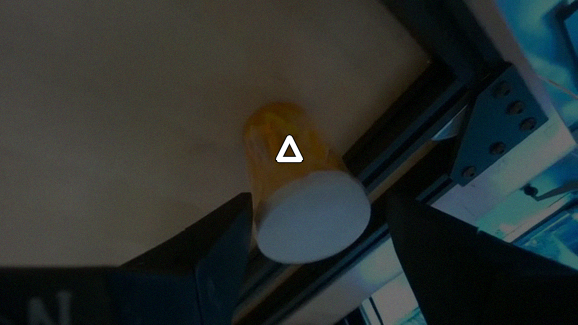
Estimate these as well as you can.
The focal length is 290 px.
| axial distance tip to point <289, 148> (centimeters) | 1.4 |
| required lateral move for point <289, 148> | left |
